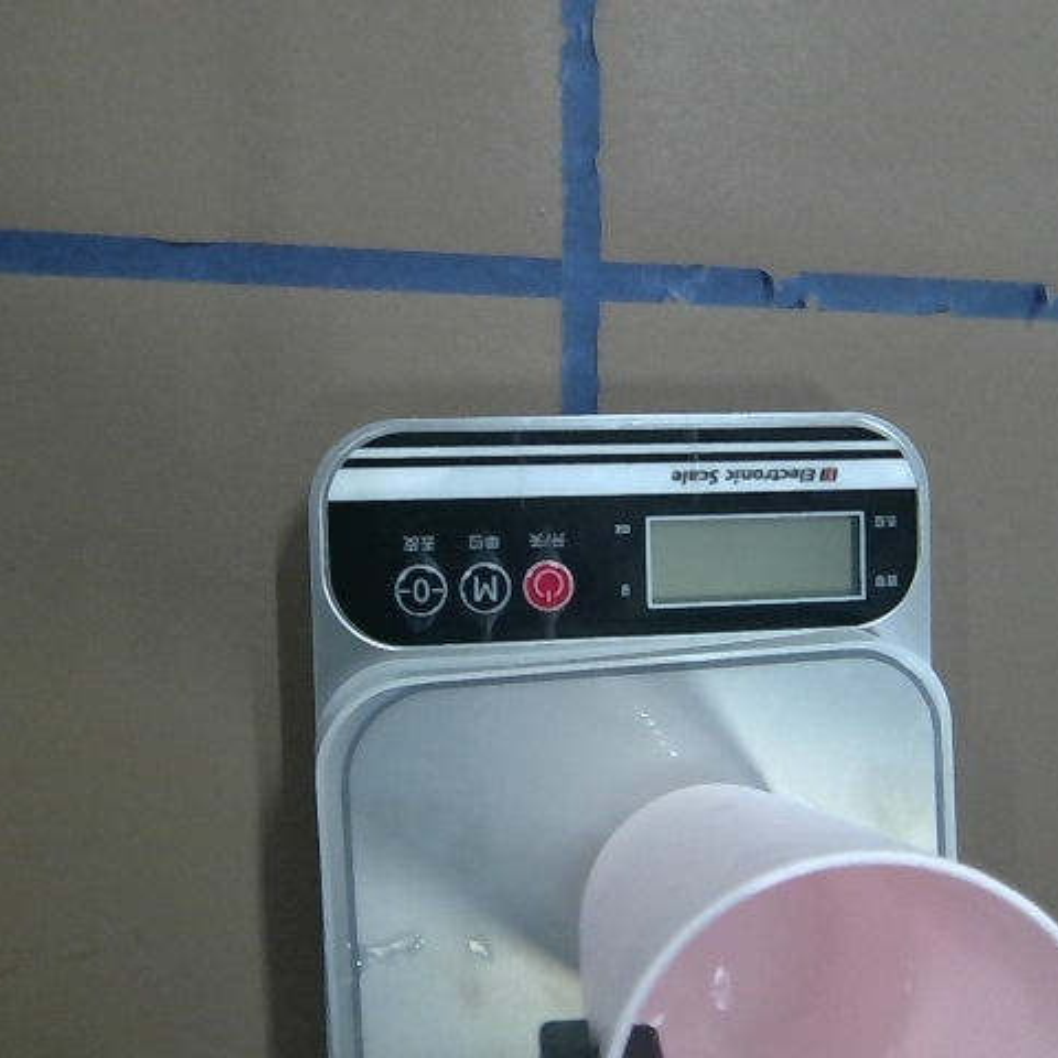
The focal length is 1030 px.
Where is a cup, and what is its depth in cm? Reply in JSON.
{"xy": [838, 953], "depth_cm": 21.7}
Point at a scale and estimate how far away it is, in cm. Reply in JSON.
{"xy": [594, 616], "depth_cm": 23.9}
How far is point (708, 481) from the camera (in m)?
0.243
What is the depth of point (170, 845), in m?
0.243
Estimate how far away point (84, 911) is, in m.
0.240
